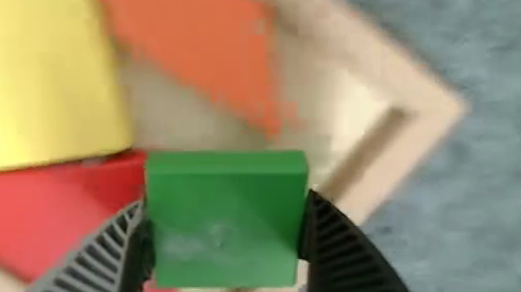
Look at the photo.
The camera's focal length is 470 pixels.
Input: Which is closest to the camera between the red triangle at x=22, y=219 and the green square?
[a] the red triangle
[b] the green square
Output: b
Input: Verify: width of the green square > 0.02 m?
[a] Yes
[b] No
Output: a
Input: distance camera the yellow triangle at x=18, y=88
[a] 0.121 m
[b] 0.175 m
[c] 0.253 m
[d] 0.366 m
Output: a
